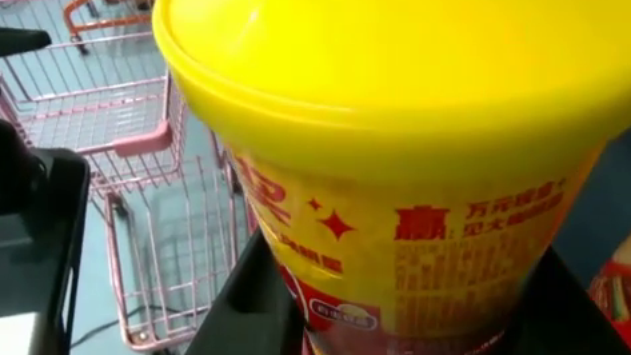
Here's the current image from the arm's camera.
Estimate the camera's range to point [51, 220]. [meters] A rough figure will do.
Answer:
Looks like 0.48 m.
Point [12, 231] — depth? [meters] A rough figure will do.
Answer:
Depth: 0.46 m.
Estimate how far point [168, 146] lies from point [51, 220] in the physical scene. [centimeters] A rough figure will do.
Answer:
I'd say 25 cm.
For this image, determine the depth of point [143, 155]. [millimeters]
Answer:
764 mm or so.
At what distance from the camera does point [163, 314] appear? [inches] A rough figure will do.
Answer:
Approximately 48 in.
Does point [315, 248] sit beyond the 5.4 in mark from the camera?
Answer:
No.
